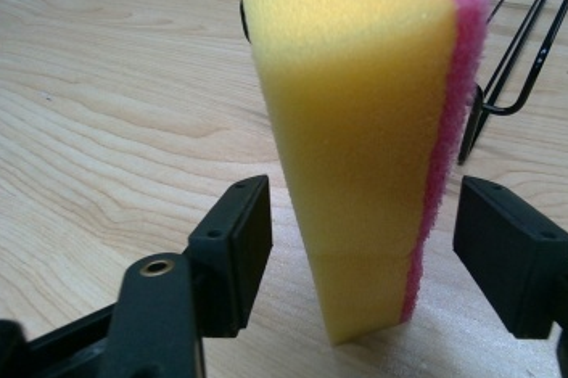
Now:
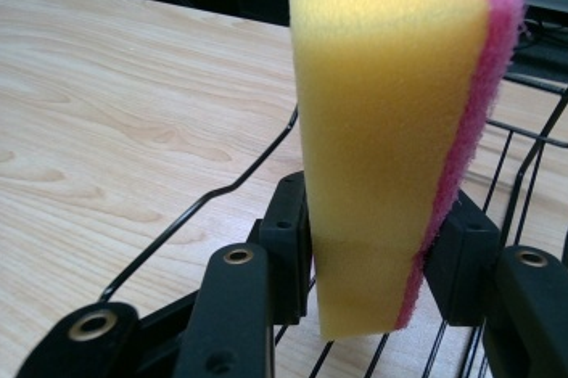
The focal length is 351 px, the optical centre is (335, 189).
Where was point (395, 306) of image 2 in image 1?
on the gripper
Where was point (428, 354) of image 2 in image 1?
hidden
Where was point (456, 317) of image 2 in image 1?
on the gripper
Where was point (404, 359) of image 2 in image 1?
hidden
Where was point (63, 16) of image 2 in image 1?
out of view
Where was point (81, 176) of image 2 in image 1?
[185, 21]
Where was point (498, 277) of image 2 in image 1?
on the gripper
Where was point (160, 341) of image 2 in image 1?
on the gripper
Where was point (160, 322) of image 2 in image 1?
on the gripper
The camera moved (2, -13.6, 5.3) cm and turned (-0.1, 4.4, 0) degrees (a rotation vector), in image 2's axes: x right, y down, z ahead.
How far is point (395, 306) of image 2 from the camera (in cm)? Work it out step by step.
Same point in image 1: it moves with the camera, so can't triangulate
Depth ≈ 9.3 cm
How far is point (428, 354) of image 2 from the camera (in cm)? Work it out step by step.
Same point in image 1: hidden, so can't triangulate
Depth ≈ 15.9 cm
